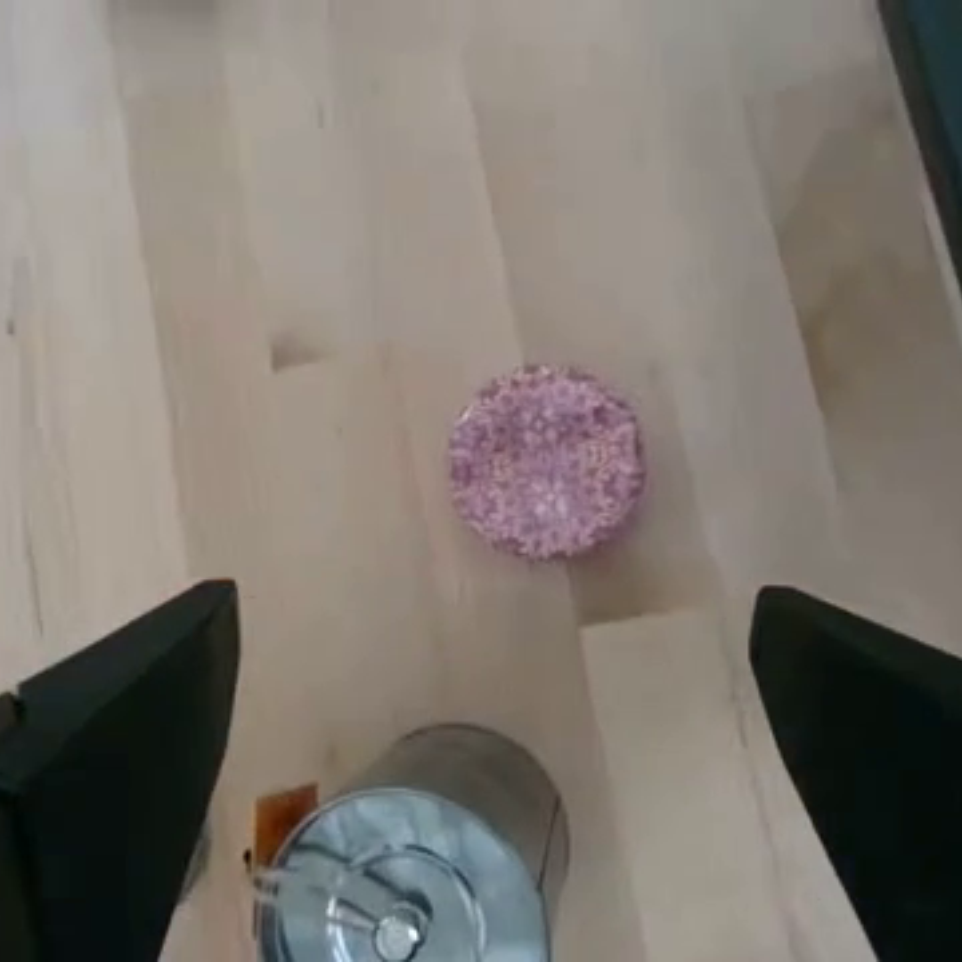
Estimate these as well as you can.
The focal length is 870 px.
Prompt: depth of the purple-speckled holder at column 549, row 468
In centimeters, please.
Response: 26.8

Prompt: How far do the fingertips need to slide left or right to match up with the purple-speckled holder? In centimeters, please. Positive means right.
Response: 2.8

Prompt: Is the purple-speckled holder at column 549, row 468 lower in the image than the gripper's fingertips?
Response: no

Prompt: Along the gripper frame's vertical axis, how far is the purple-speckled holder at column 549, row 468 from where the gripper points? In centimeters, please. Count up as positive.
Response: -3.7

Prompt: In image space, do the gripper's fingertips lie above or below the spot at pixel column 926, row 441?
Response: below

